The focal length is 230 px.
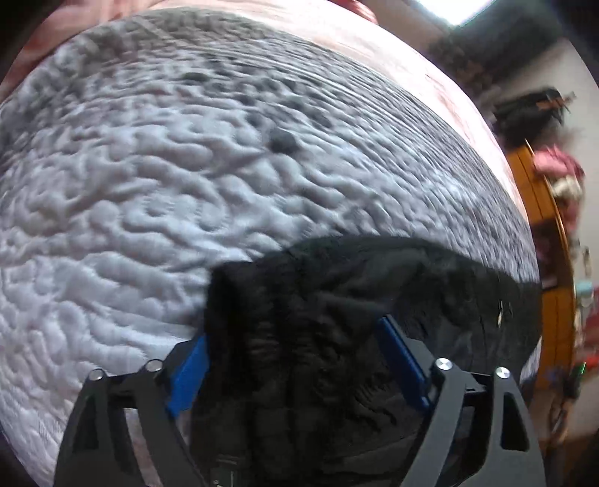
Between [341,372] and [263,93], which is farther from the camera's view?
[263,93]

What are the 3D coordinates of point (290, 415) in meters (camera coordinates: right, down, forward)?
(-0.005, 0.087, 0.101)

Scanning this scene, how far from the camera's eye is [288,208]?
0.139 m

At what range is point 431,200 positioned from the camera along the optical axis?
210 mm

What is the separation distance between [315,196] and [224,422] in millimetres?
148

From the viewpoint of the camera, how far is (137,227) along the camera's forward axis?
10.0 centimetres

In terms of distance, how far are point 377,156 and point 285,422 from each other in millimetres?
217

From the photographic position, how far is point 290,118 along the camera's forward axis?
6.30 inches

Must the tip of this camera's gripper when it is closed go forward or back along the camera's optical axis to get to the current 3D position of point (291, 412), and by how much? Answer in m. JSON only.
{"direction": "back", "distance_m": 0.029}

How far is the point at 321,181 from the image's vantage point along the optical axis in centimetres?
15.4

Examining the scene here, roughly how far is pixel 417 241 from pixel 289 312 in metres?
0.126

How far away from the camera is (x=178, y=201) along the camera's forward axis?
0.368ft

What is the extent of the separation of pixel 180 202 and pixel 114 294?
62 mm

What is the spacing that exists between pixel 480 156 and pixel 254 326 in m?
0.640

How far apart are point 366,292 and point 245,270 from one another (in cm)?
7.2

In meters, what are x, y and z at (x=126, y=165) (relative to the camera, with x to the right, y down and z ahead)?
(-0.105, -0.053, 0.102)

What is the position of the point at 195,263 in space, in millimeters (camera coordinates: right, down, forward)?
(-54, 5, 110)

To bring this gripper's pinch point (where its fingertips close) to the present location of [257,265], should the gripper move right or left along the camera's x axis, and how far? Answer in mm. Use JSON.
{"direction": "left", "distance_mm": 22}

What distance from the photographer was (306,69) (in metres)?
0.194

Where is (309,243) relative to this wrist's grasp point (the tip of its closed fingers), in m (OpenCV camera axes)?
(0.006, -0.041, 0.007)

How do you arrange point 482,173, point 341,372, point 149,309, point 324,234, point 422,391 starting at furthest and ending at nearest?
point 482,173
point 324,234
point 341,372
point 149,309
point 422,391

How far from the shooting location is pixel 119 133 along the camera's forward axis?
103mm

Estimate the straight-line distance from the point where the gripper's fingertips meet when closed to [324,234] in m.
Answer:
0.052

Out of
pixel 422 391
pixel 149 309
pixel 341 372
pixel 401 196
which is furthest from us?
pixel 401 196

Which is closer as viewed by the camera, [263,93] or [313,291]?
[313,291]

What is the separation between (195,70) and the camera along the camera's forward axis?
139 millimetres

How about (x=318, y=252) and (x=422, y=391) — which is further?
(x=318, y=252)
